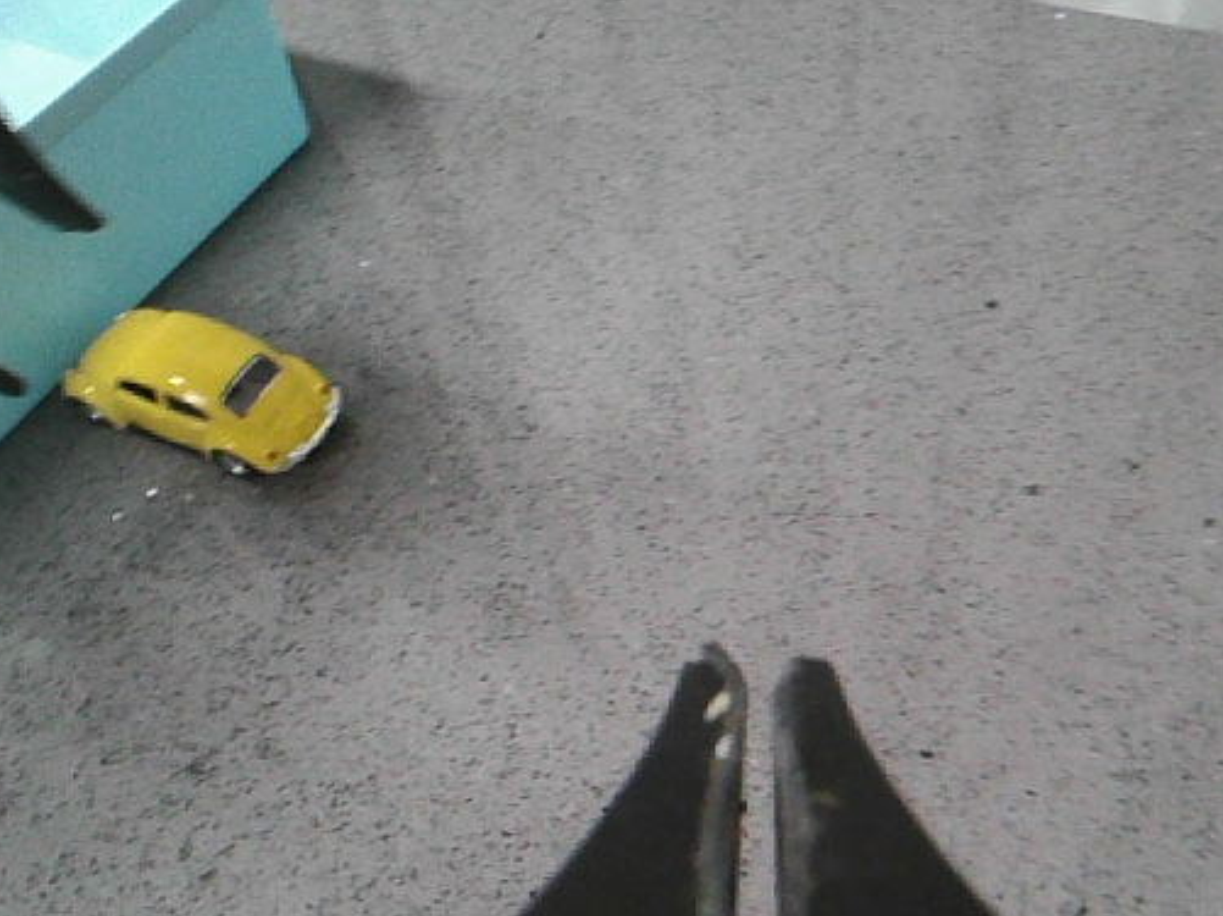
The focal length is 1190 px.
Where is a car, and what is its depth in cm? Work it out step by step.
Location: (191, 379)
Edge pixels: (92, 346), (322, 434)
Span in pixels = √((322 - 92)² + (434 - 346)²) = 246 px
True span ≈ 9.9 cm
Distance from the camera = focal length · true span / span in pixels = 1190 · 9.9 / 246 = 47.9 cm
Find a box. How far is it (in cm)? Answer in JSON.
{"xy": [196, 116], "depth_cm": 50.2}
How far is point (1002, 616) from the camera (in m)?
0.402
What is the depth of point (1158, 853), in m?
0.352
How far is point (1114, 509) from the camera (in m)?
0.425
